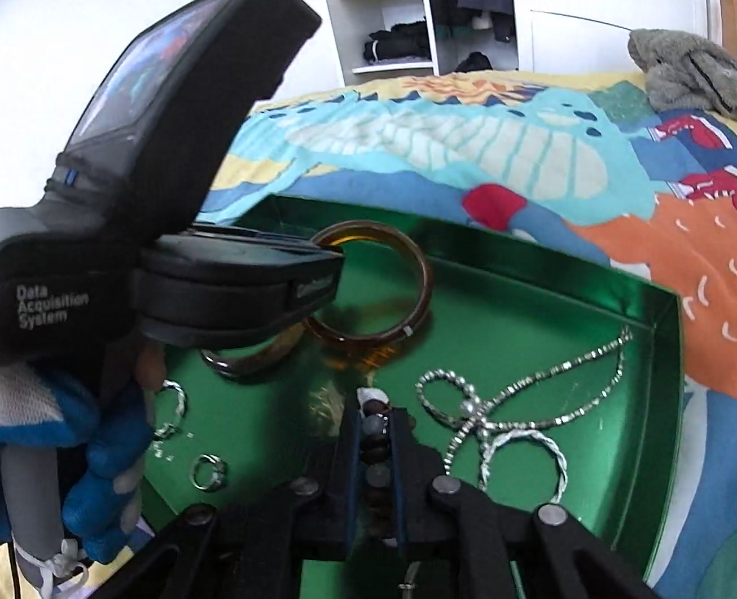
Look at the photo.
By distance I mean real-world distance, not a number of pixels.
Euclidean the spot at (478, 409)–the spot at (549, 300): 3 in
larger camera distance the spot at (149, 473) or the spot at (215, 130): the spot at (149, 473)
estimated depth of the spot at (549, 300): 7 in
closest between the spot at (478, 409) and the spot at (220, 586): the spot at (220, 586)
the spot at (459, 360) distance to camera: 7 in
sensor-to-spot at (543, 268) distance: 7 in
